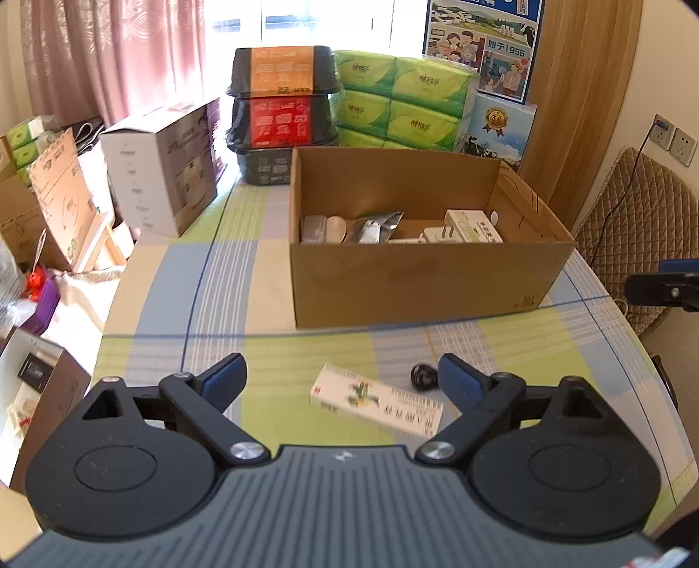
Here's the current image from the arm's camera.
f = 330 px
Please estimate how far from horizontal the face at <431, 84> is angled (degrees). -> 89
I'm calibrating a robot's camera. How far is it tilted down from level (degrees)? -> 47
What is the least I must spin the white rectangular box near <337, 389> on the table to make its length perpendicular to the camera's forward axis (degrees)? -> 20
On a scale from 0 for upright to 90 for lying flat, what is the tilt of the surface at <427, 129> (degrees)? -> 2
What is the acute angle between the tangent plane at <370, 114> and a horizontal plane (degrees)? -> 90
